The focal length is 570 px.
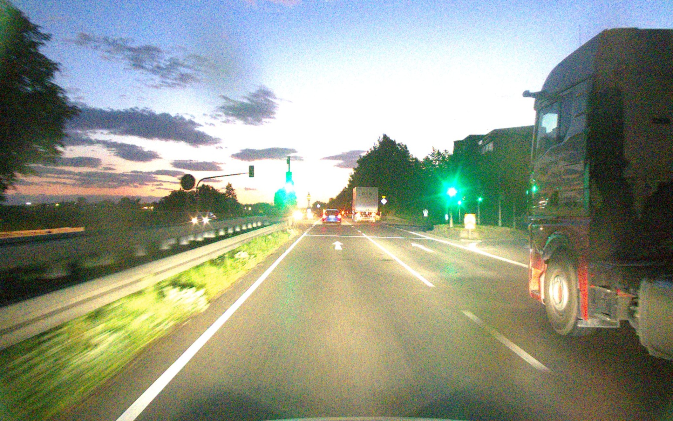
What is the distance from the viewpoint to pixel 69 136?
2909 centimetres

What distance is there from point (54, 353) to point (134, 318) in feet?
6.50

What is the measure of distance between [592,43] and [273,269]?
359 inches

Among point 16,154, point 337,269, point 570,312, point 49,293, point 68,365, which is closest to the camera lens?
point 68,365

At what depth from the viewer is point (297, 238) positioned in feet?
91.0

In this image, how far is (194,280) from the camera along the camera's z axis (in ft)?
31.4

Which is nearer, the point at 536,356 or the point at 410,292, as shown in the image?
the point at 536,356

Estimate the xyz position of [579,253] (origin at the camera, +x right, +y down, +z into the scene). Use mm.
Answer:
(2994, 559, 7132)

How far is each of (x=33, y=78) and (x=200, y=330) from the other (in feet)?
87.4

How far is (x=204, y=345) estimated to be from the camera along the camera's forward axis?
625cm

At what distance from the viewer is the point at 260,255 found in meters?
15.8

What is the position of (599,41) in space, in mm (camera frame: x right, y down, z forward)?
(3052, -1867, 6704)

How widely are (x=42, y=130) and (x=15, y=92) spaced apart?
8.36 feet

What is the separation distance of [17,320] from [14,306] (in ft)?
1.51

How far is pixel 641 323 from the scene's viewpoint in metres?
5.67

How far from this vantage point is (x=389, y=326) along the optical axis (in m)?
7.48

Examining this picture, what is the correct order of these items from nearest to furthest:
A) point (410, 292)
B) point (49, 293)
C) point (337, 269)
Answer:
point (49, 293) → point (410, 292) → point (337, 269)

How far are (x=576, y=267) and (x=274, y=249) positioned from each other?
1314 cm

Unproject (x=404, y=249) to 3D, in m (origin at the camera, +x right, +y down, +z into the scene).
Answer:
(2.43, 1.56, 21.96)

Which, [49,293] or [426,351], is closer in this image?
[49,293]

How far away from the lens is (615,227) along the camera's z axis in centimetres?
601

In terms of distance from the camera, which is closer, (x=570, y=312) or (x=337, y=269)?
(x=570, y=312)

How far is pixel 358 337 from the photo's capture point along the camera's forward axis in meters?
6.78
